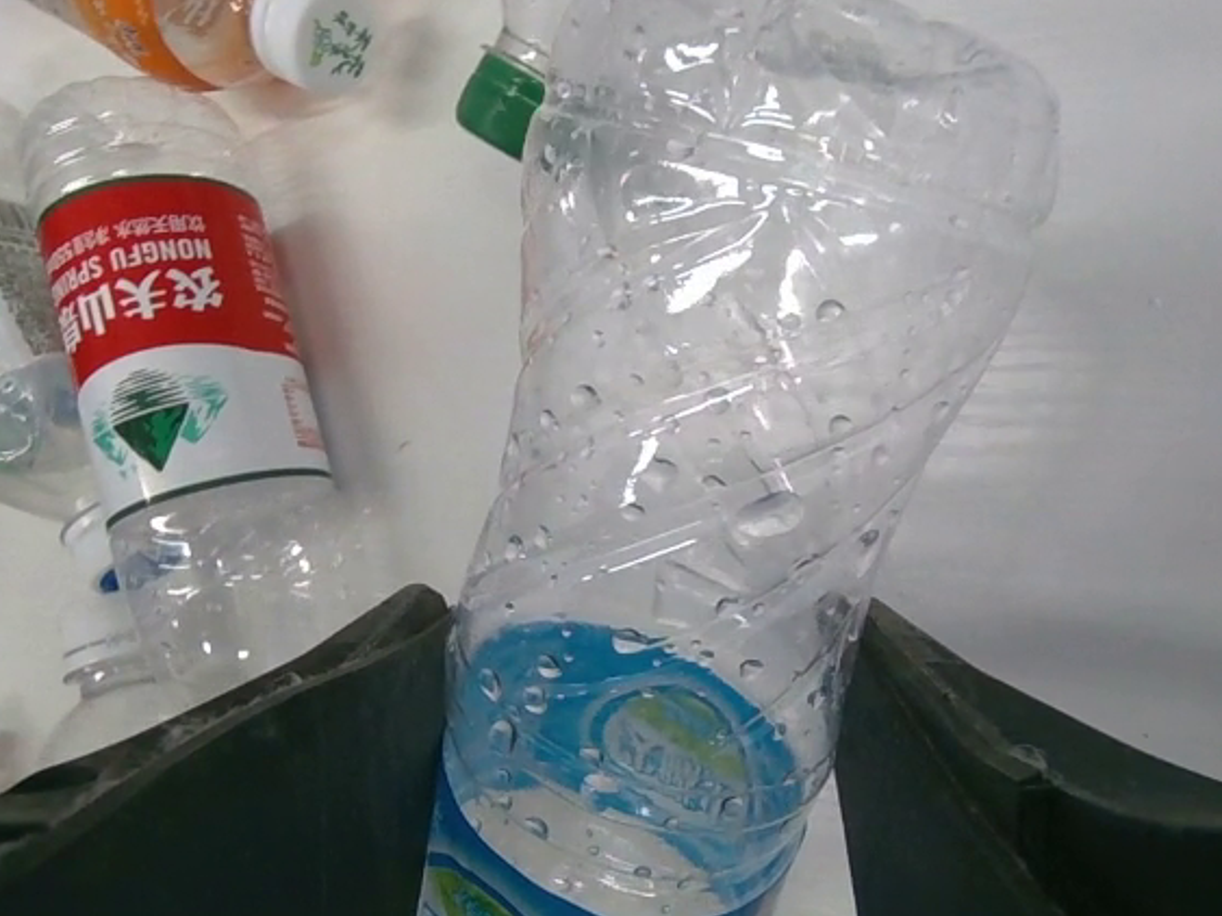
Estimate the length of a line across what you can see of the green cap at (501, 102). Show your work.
Physical size ≈ 1.9 cm
Endpoints: (483, 140), (520, 66)
Size in pixels = √((520 - 483)² + (140 - 66)²) = 83 px
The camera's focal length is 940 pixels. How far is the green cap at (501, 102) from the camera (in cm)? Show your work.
Depth = focal length · physical size / size in pixels = 940 · 1.9 / 83 = 21.5 cm
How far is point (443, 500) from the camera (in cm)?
28.1
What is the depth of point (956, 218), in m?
0.136
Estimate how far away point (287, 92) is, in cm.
30.4
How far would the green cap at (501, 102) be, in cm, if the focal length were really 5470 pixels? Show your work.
Depth = focal length · physical size / size in pixels = 5470 · 1.9 / 83 = 125.2 cm
